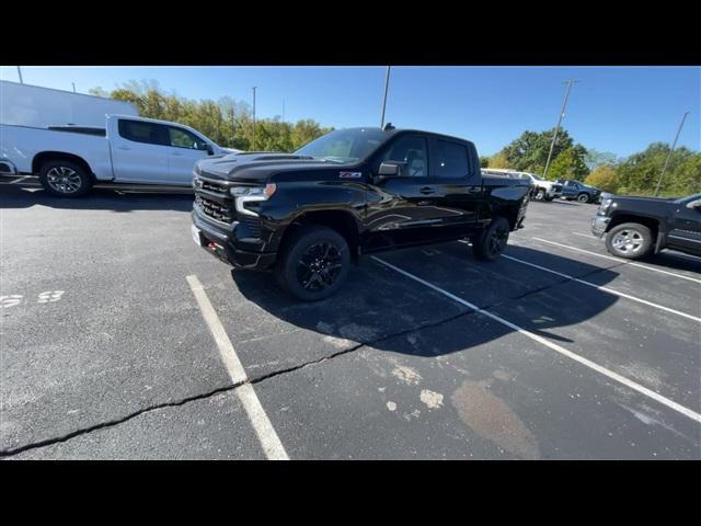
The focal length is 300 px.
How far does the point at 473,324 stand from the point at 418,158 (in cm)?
222

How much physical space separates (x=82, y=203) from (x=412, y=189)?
24.5 ft

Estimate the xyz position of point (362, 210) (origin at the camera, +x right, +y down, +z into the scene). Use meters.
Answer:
(0.13, -0.59, 3.34)

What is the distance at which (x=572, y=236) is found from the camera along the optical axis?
909 cm

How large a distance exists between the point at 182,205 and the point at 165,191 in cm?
146

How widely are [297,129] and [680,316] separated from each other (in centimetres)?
4630

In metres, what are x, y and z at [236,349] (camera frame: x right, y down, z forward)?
(-0.97, 0.73, 2.50)

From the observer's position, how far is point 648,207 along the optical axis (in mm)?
6355

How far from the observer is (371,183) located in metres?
3.34

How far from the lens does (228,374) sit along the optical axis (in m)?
2.21

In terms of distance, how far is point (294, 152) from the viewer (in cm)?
418

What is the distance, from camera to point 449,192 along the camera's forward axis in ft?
14.1

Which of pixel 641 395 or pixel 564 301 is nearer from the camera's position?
pixel 641 395

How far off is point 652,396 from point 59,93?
59.9 feet

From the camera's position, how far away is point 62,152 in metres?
6.72

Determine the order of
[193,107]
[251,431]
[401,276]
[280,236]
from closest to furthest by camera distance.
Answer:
[251,431] → [280,236] → [401,276] → [193,107]

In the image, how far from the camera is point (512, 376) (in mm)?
2521

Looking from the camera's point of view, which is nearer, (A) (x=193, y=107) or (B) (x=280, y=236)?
(B) (x=280, y=236)

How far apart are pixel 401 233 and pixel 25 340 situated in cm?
372

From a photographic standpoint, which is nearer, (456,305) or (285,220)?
(285,220)

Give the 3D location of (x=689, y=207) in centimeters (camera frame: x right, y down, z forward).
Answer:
(675, -110, 588)

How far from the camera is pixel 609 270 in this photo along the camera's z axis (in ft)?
19.4

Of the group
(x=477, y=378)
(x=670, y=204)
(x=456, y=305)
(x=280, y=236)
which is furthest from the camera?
(x=670, y=204)
